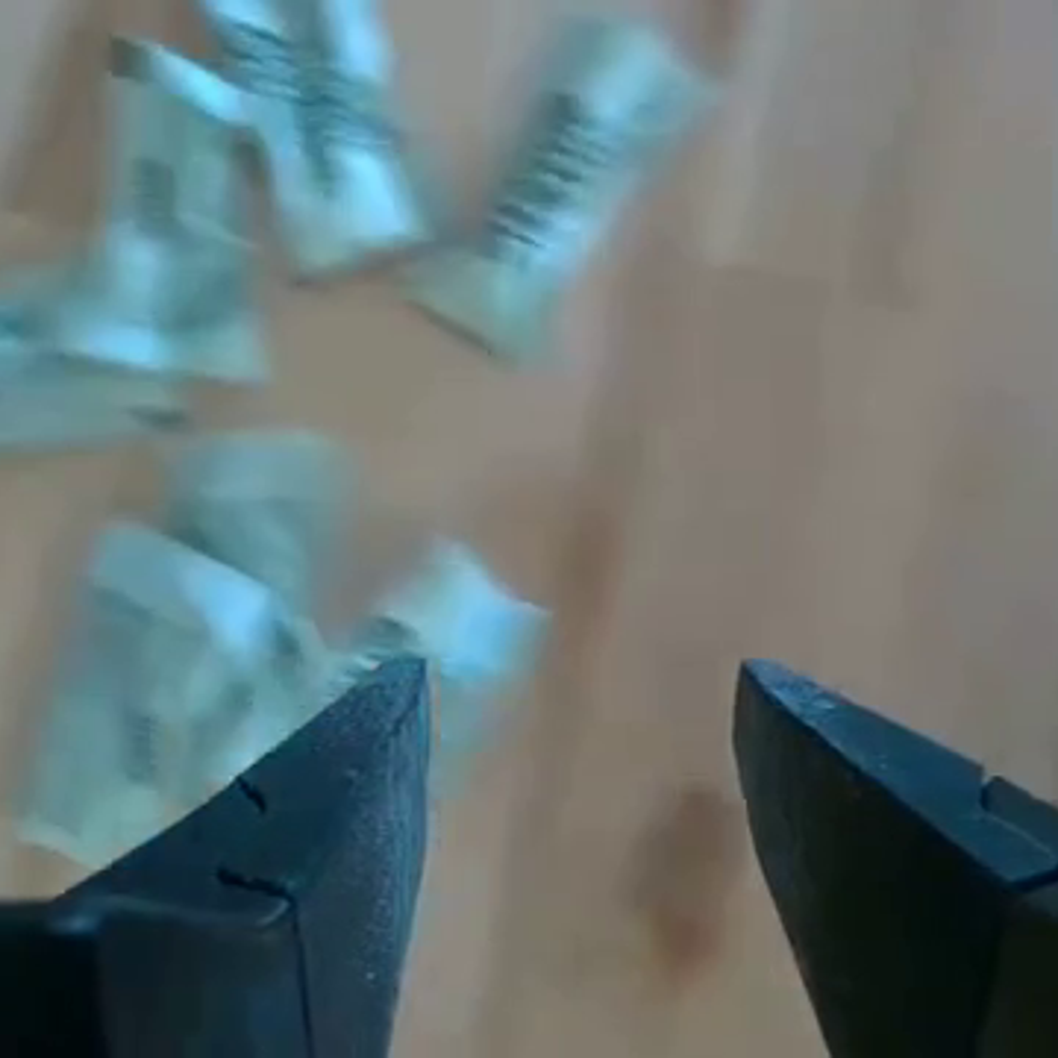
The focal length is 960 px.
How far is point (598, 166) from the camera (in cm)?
17.1
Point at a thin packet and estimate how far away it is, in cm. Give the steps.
Pixel: (307, 45)
Edges: (262, 140), (392, 94)
Size in pixels = √((392 − 262)² + (140 − 94)²) = 138 px
Real size ≈ 2.5 cm
Distance = focal length × real size / size in pixels = 960 × 2.5 / 138 = 17.4 cm
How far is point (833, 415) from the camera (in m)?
0.173
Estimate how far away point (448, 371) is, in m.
0.172
